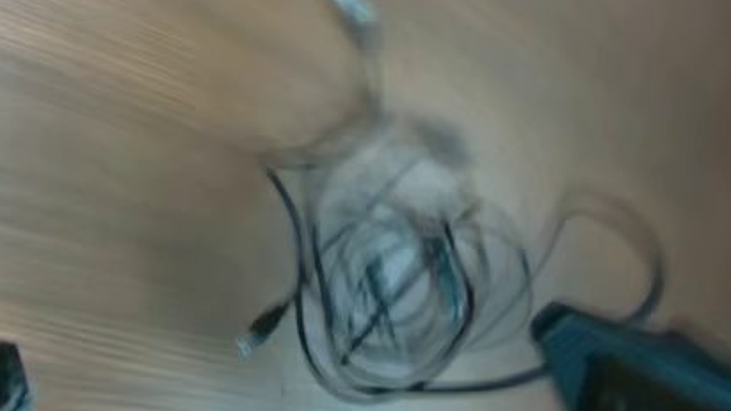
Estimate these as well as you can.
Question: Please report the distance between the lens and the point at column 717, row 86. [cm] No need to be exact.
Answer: The depth of the point at column 717, row 86 is 57 cm.

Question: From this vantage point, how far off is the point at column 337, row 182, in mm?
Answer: Relative to the camera, the point at column 337, row 182 sits at a depth of 368 mm.

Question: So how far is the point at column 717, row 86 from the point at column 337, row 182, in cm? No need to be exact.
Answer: The straight-line distance between the point at column 717, row 86 and the point at column 337, row 182 is 42 cm.

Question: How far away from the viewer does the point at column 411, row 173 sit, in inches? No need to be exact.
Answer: The point at column 411, row 173 appears at a camera distance of 16 in.

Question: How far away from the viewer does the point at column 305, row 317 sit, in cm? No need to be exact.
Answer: Measured from the camera, the point at column 305, row 317 is 38 cm away.

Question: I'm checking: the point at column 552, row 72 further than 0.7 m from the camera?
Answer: No

